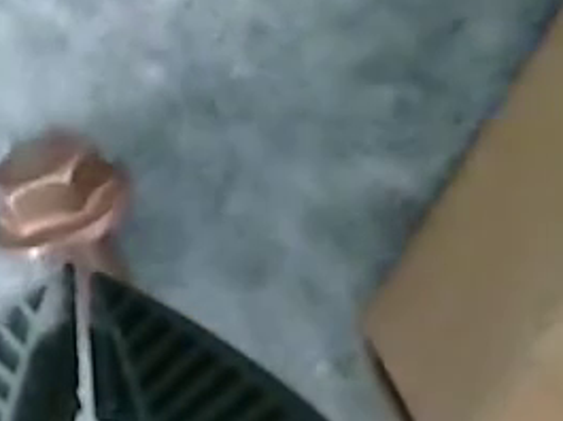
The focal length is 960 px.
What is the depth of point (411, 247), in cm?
14.8
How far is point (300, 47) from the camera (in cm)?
14.0
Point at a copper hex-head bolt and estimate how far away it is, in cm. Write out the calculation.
Position in the image: (60, 196)
Edges: (55, 259), (62, 131)
Size in pixels = √((62 - 55)² + (259 - 131)²) = 128 px
True size ≈ 1.9 cm
Distance from the camera = focal length · true size / size in pixels = 960 · 1.9 / 128 = 14.2 cm
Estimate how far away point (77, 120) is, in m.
0.141
